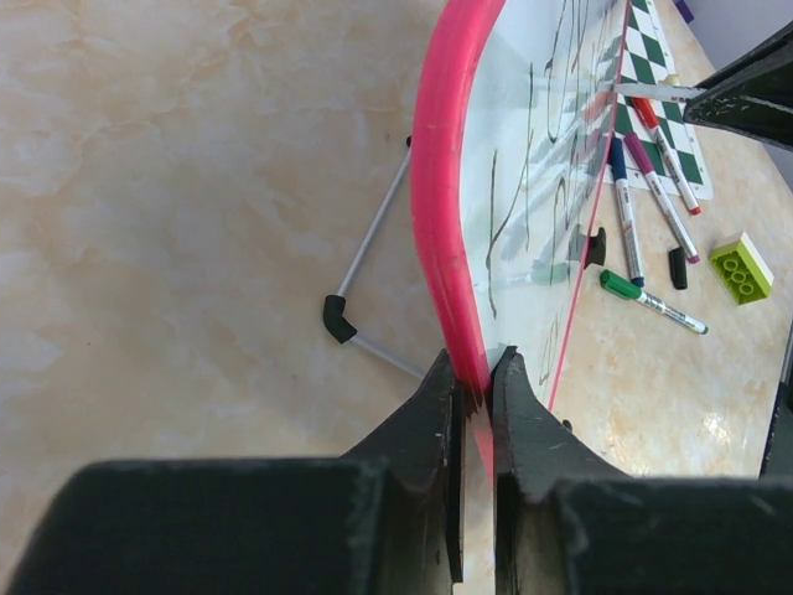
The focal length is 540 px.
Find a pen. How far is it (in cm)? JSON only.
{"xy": [632, 141], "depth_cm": 51.6}
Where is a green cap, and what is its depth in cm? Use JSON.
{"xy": [615, 284], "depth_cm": 43.3}
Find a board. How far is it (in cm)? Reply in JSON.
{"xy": [516, 99], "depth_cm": 10.8}
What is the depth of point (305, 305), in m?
0.28
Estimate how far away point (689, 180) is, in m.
0.58
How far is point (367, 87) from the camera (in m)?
0.34
